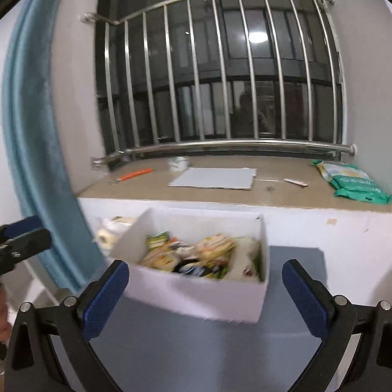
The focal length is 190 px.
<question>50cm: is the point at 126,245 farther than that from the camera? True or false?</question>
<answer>False.</answer>
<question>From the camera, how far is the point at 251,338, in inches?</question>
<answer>9.2</answer>
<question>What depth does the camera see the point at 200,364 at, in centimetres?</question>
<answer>20.3</answer>
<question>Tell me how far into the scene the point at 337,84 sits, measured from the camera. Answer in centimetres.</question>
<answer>57.6</answer>
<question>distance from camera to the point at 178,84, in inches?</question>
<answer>31.1</answer>
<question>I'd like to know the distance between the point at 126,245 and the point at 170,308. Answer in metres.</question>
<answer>0.161</answer>
